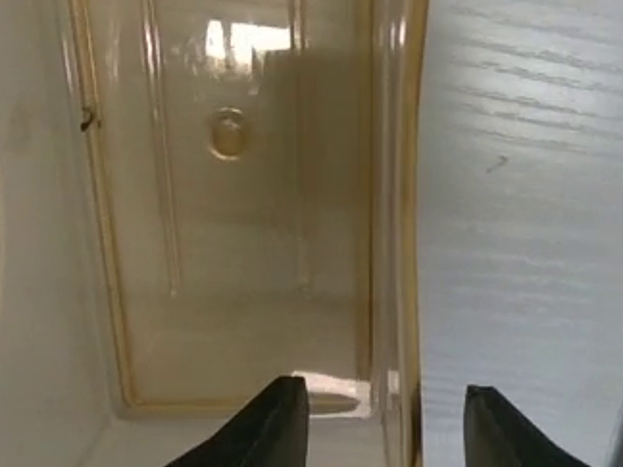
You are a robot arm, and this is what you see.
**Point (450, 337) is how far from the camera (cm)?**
18.8 cm from the camera.

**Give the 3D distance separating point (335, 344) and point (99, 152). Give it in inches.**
Around 2.8 in.

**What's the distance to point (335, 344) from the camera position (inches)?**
Somewhere near 7.4 in.

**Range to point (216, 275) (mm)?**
About 183 mm.

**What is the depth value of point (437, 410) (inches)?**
The camera is 7.6 in from point (437, 410).

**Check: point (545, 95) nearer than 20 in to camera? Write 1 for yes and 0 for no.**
1

